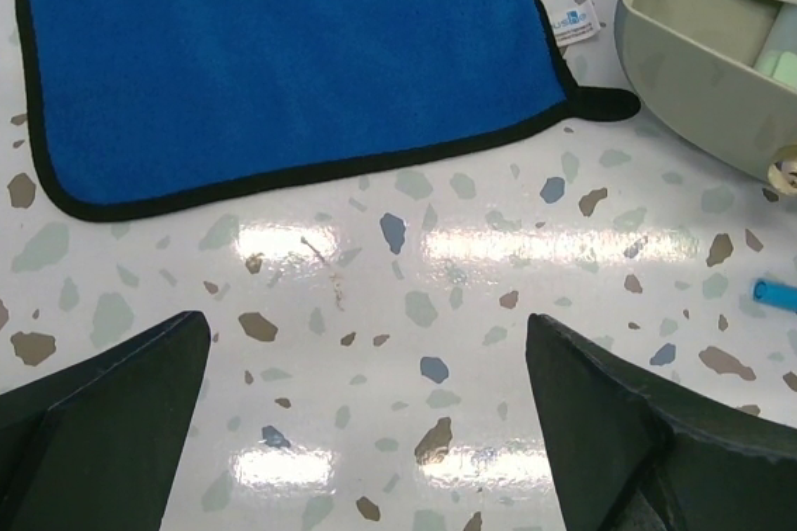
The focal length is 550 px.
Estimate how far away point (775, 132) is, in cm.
23.4
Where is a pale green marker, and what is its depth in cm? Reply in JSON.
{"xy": [783, 42], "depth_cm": 27.2}
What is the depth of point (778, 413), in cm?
28.2
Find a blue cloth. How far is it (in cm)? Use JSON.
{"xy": [274, 33], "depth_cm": 29.9}
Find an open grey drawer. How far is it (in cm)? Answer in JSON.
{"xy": [682, 76], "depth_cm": 23.2}
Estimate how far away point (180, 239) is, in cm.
28.6
